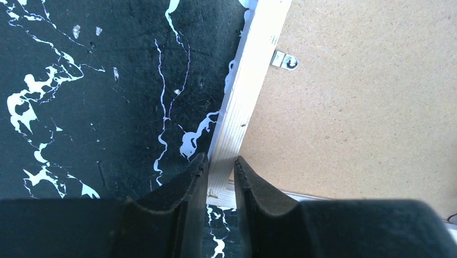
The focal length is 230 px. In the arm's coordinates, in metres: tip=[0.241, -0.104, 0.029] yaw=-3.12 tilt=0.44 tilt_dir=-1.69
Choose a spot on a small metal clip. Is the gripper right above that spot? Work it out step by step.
Small metal clip: pixel (284, 61)
Spot straight below the gripper: (220, 157)
Gap right in the image ≈ 0.038 m
Gap up in the image ≈ 0.058 m
Image right, in the arm's axes = (cos(yaw), sin(yaw)) = (cos(-3.12), sin(-3.12)) = (-1.000, -0.022)
Image up, in the arm's axes = (-sin(yaw), cos(yaw)) = (0.022, -1.000)
Move = gap right × image right + gap up × image up = 0.038 × (-1.000, -0.022) + 0.058 × (0.022, -1.000) = (-0.037, -0.059) m
Goal = tip + move = (0.241, -0.104) + (-0.037, -0.059) = (0.204, -0.163) m
Distance to move = √((-0.037)² + (-0.059)²) = 0.070 m
Lined up (within 0.02 m)? 0.070 ≥ 0.02, so no
